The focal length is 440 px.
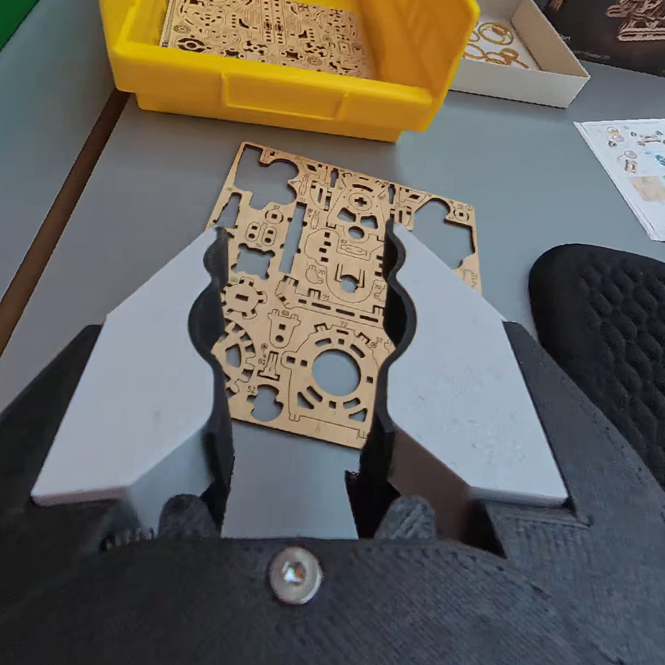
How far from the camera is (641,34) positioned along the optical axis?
17.73 inches

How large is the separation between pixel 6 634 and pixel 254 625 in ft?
0.084

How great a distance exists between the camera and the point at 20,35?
0.291 m

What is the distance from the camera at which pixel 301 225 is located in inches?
10.35

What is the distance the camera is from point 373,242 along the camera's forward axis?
0.875 feet

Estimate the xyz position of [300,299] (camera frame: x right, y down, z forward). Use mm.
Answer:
(-18, -20, 235)

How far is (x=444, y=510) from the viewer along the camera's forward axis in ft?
0.234

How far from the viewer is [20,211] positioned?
0.225 m

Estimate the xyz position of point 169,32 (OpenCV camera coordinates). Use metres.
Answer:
(-0.128, -0.236, 0.306)

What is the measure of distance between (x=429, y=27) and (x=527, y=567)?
325 mm

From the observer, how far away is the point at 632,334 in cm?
26.0

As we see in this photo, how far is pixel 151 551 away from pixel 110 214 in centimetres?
22.3

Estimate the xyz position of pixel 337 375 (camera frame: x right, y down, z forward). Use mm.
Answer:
(1, 18, 223)

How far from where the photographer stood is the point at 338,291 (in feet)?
0.799

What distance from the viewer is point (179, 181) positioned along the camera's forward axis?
10.03 inches

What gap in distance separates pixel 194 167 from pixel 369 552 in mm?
261
